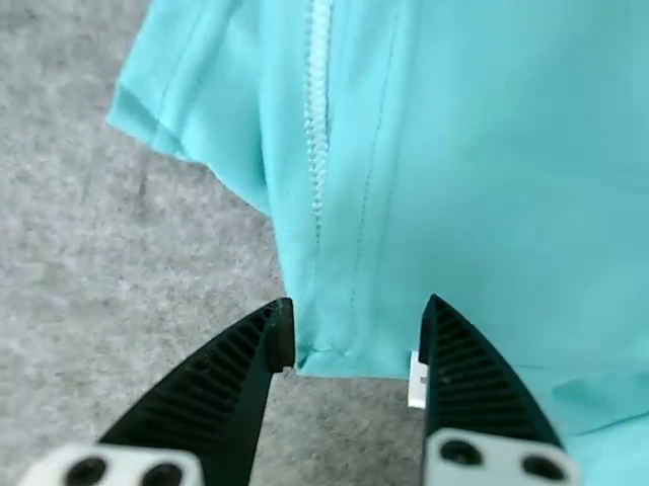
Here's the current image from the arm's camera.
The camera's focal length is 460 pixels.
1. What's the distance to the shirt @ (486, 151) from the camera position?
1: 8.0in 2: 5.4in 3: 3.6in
2
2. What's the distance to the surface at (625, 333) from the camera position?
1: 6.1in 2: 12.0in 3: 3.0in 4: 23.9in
1
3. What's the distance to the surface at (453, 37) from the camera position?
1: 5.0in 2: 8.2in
1
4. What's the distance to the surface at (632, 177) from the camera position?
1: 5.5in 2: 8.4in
1
